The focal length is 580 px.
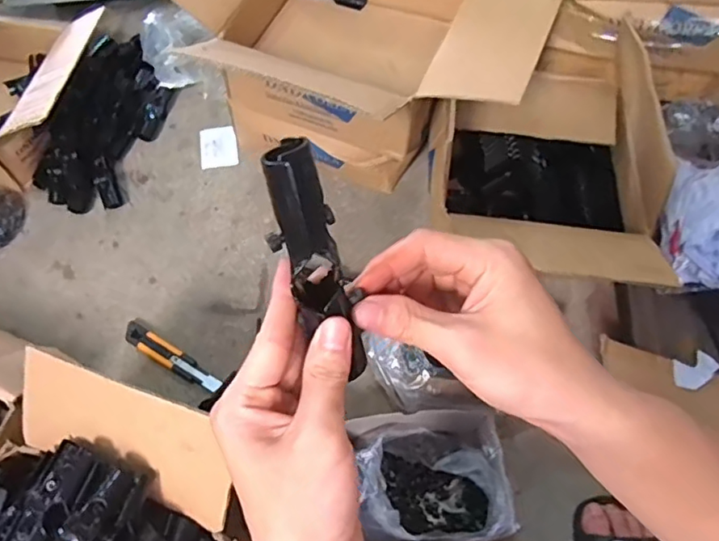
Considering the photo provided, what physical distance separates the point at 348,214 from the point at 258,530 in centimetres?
74.0

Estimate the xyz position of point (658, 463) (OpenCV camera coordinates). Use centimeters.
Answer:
(15.1, 9.8, 30.5)

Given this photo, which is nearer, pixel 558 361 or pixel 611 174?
pixel 558 361

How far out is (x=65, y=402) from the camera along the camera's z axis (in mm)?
608

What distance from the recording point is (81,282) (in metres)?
0.917

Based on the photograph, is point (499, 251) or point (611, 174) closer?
point (499, 251)

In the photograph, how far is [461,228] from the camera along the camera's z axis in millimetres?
776

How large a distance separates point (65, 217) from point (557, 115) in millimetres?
862

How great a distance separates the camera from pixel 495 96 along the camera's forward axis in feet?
2.481

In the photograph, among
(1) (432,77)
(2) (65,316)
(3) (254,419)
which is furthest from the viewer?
(2) (65,316)

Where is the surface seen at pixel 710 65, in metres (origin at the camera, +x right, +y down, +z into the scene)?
(0.532, -0.312, 0.913)

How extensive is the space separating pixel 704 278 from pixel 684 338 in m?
0.093

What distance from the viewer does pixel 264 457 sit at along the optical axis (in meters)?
0.273

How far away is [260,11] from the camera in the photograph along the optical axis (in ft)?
2.993

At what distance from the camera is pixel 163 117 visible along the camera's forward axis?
1073 millimetres

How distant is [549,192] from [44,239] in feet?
2.742

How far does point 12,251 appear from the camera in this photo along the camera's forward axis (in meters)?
0.943

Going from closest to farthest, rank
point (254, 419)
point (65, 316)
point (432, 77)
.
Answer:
point (254, 419), point (432, 77), point (65, 316)

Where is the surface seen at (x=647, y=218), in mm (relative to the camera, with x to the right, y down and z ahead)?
(389, -71, 812)

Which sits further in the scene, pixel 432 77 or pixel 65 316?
pixel 65 316

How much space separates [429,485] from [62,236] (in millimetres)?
715

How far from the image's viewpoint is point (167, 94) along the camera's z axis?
1089 millimetres

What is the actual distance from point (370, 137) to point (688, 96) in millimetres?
537
